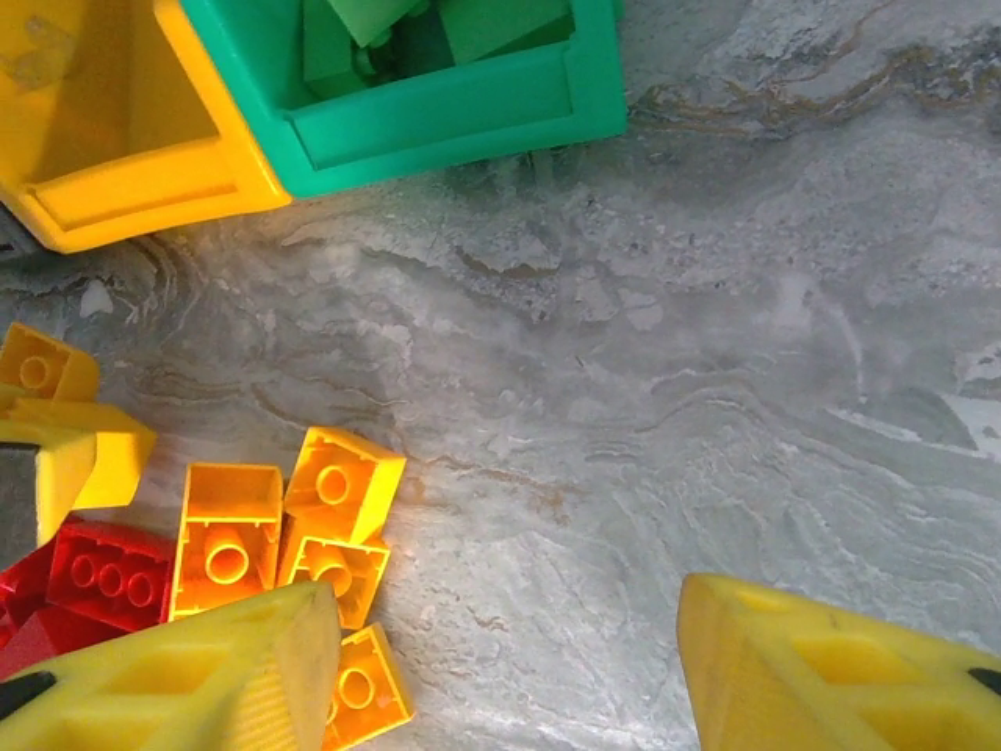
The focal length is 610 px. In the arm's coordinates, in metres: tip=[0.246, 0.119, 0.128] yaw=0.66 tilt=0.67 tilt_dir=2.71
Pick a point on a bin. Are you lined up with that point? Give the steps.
Bin: pixel (127, 141)
Going straight down, the gripper lands at: (630, 529)
Gap right in the picture ≈ -0.221 m
Gap up in the picture ≈ 0.175 m
Picture right, in the arm's axes = (cos(yaw), sin(yaw)) = (cos(0.66), sin(0.66)) = (0.790, 0.613)
Picture up, in the arm's axes = (-sin(yaw), cos(yaw)) = (-0.613, 0.790)
Move = gap right × picture right + gap up × picture up = -0.221 × (0.790, 0.613) + 0.175 × (-0.613, 0.790) = (-0.282, 0.003) m
Target = tip + move = (0.246, 0.119) + (-0.282, 0.003) = (-0.036, 0.122) m
Length of the move = √((-0.282)² + 0.003²) = 0.282 m
Lined up (within 0.02 m)? 0.282 ≥ 0.02, so no
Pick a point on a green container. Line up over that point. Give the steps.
Green container: pixel (554, 94)
Going straight down, the gripper lands at: (630, 529)
Gap right in the picture ≈ -0.008 m
Gap up in the picture ≈ 0.129 m
Picture right, in the arm's axes = (cos(yaw), sin(yaw)) = (cos(0.66), sin(0.66)) = (0.790, 0.613)
Picture up, in the arm's axes = (-sin(yaw), cos(yaw)) = (-0.613, 0.790)
Move = gap right × picture right + gap up × picture up = -0.008 × (0.790, 0.613) + 0.129 × (-0.613, 0.790) = (-0.085, 0.097) m
Target = tip + move = (0.246, 0.119) + (-0.085, 0.097) = (0.161, 0.216) m
Length of the move = √((-0.085)² + 0.097²) = 0.129 m
Lined up already (within 0.02 m)? 0.129 ≥ 0.02, so no
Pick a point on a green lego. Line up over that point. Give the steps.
Green lego: pixel (480, 27)
Going straight down, the gripper lands at: (630, 529)
Gap right in the picture ≈ -0.031 m
Gap up in the picture ≈ 0.159 m
Picture right, in the arm's axes = (cos(yaw), sin(yaw)) = (cos(0.66), sin(0.66)) = (0.790, 0.613)
Picture up, in the arm's axes = (-sin(yaw), cos(yaw)) = (-0.613, 0.790)
Move = gap right × picture right + gap up × picture up = -0.031 × (0.790, 0.613) + 0.159 × (-0.613, 0.790) = (-0.122, 0.107) m
Target = tip + move = (0.246, 0.119) + (-0.122, 0.107) = (0.124, 0.226) m
Length of the move = √((-0.122)² + 0.107²) = 0.162 m
Lined up already (within 0.02 m)? 0.162 ≥ 0.02, so no
